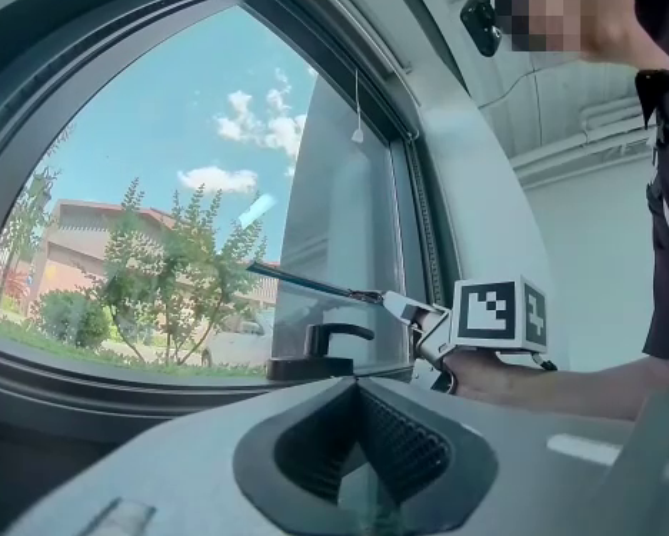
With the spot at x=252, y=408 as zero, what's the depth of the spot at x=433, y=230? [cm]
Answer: 47.8
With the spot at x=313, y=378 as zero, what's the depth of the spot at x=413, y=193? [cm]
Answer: 37.9
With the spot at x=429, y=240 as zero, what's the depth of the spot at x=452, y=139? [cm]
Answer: 10.5
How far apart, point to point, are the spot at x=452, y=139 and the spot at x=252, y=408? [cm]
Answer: 88.2
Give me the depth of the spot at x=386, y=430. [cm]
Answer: 7.6
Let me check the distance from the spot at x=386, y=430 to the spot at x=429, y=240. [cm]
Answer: 52.8
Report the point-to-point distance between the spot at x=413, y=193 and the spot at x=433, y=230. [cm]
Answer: 13.4
